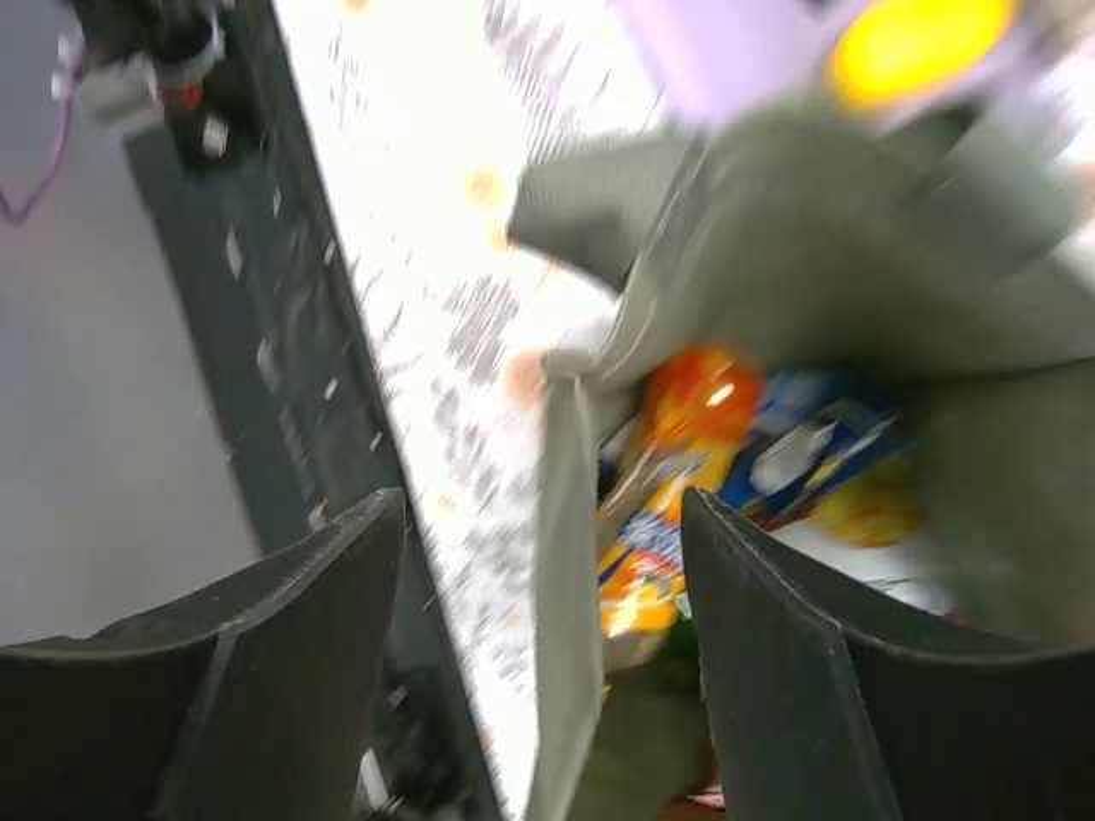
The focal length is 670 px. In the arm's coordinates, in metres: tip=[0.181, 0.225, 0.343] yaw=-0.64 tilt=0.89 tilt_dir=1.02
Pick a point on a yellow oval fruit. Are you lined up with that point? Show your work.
Yellow oval fruit: pixel (907, 47)
Going straight down, the gripper lands at: (562, 486)
Offset right in the picture ~ 0.195 m
Offset up in the picture ~ 0.256 m
Picture right, in the arm's axes = (cos(yaw), sin(yaw)) = (cos(-0.64), sin(-0.64)) = (0.802, -0.597)
Picture up, in the arm's axes = (-sin(yaw), cos(yaw)) = (0.597, 0.802)
Move = offset right * picture right + offset up * picture up = 0.195 * (0.802, -0.597) + 0.256 * (0.597, 0.802) = (0.309, 0.089) m
New position = tip + move = (0.181, 0.225) + (0.309, 0.089) = (0.490, 0.314) m
Length of the move = sqrt(0.309**2 + 0.089**2) = 0.322 m
Lined up (within 0.02 m)? 0.322 >= 0.02, so no
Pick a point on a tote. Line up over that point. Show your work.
Tote: pixel (796, 240)
Going straight down, the gripper lands at: (562, 486)
Offset right in the picture ~ 0.081 m
Offset up in the picture ~ 0.087 m
Picture right, in the arm's axes = (cos(yaw), sin(yaw)) = (cos(-0.64), sin(-0.64)) = (0.802, -0.597)
Picture up, in the arm's axes = (-sin(yaw), cos(yaw)) = (0.597, 0.802)
Move = offset right * picture right + offset up * picture up = 0.081 * (0.802, -0.597) + 0.087 * (0.597, 0.802) = (0.117, 0.021) m
New position = tip + move = (0.181, 0.225) + (0.117, 0.021) = (0.298, 0.246) m
Length of the move = sqrt(0.117**2 + 0.021**2) = 0.119 m
Lined up to begin with (within 0.02 m)? 0.119 >= 0.02, so no
